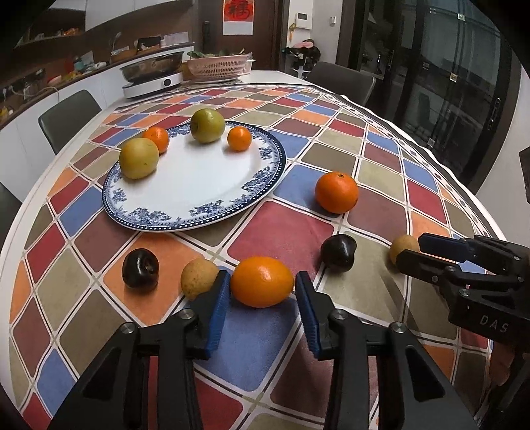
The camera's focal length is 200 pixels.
Width of the smooth orange at (262, 281) please. 3.7 cm.
In this picture, how far from the camera is the steel pot at (148, 69)? 46.0 cm.
Depth to the smooth orange at (262, 281), please. 10.8 cm.
